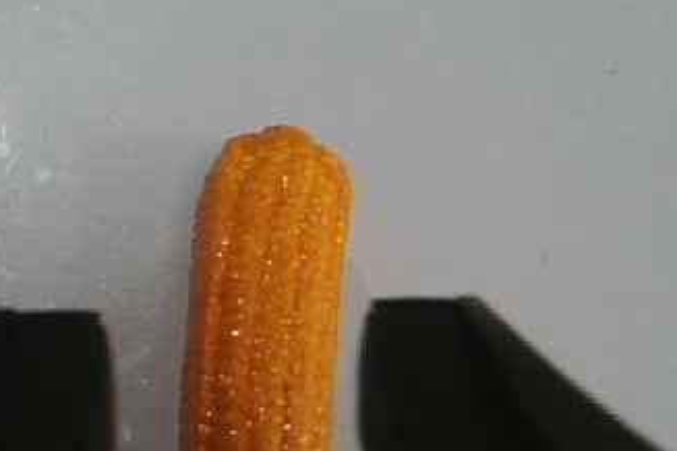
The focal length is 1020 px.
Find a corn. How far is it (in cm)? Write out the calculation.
Pixel: (274, 203)
Opposite edges: (185, 368), (331, 380)
Apparent span = sqrt((331 - 185)^2 + (380 - 368)^2) = 146 px
Real span: about 3.9 cm
Depth = focal length * real span / apparent span = 1020 * 3.9 / 146 = 27.2 cm
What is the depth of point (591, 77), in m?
0.375
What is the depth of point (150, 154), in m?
0.346
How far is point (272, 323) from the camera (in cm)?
27.4
